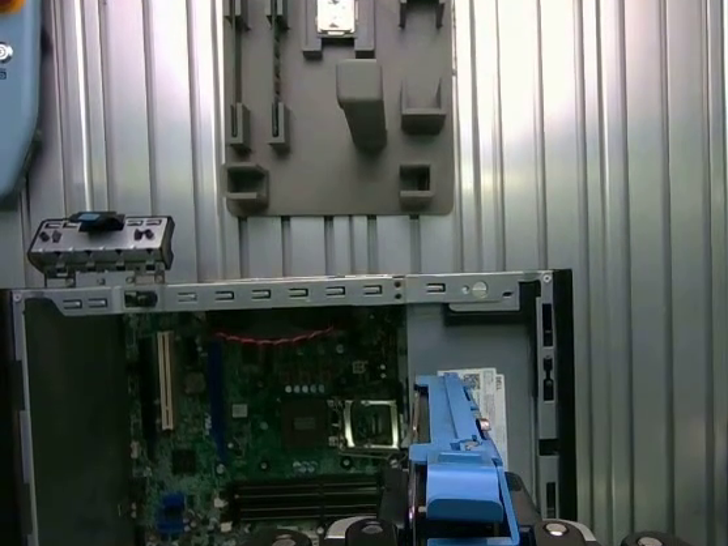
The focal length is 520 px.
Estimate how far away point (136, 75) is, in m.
0.467
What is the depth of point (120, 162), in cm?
46.7
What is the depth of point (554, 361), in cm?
31.6
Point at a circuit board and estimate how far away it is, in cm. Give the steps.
Position in the image: (268, 418)
Edge pixels: (131, 443), (400, 434)
Apparent size = √((400 - 131)² + (443 - 434)²) = 269 px
Actual size ≈ 24.1 cm
Distance = focal length × actual size / apparent size = 520 × 24.1 / 269 = 46.6 cm
